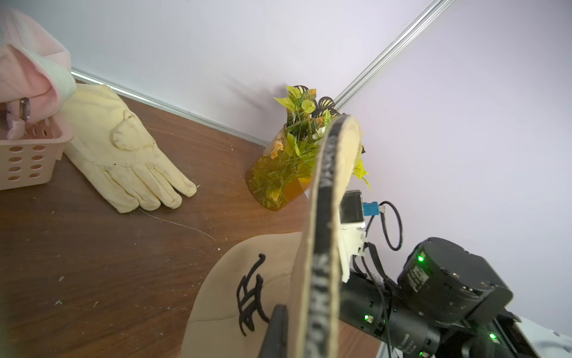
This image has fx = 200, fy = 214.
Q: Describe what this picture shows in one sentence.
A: A tan fabric item with black markings is up close to the camera above a brown wooden surface, with a cream glove, a pink basket, an amber vase of plants and a black robot arm around it.
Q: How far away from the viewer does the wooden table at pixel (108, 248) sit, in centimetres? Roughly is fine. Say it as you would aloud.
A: twenty-six centimetres
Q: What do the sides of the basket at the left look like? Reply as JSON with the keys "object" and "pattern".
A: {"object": "basket", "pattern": "rows of holes"}
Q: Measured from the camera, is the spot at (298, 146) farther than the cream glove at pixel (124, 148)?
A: yes
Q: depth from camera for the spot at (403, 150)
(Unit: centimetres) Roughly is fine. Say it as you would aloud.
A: sixty-one centimetres
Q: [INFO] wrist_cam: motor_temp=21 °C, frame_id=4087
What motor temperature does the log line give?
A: 21 °C
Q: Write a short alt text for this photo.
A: A robot workspace with a tan fabric item, a glove, a basket and a vase of leafy plants.
